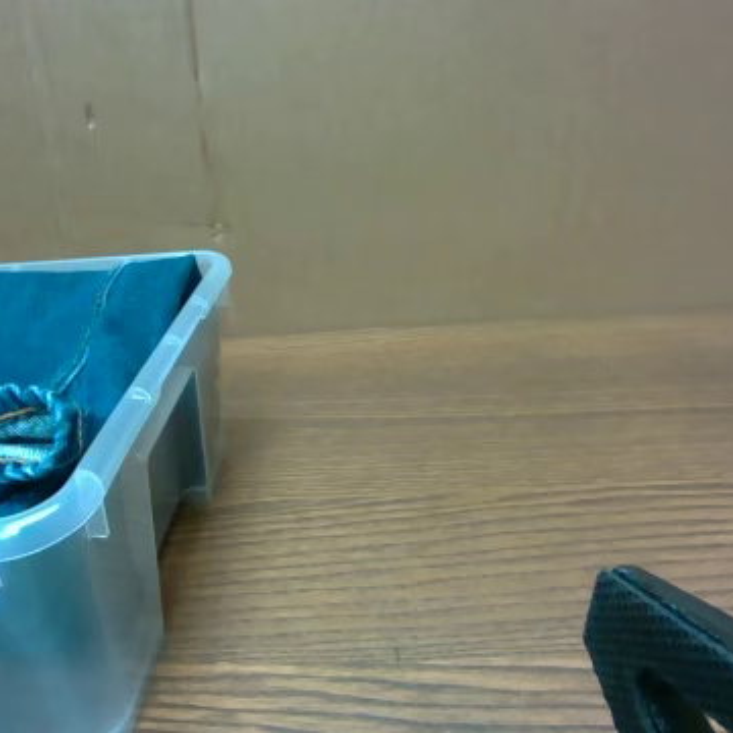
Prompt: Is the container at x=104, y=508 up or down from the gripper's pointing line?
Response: Shift down.

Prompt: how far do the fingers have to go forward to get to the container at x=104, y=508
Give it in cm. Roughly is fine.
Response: 12 cm more.

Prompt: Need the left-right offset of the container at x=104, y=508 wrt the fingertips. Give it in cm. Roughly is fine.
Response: Just about 6 cm to the left.

